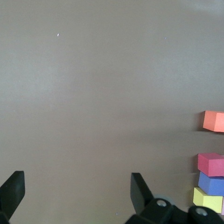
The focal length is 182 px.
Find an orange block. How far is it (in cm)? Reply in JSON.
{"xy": [218, 121], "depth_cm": 57.3}
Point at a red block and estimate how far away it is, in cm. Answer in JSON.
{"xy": [212, 164], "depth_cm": 59.4}
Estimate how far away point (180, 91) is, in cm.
62.5
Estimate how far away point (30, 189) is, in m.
0.68
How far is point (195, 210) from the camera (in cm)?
9.8
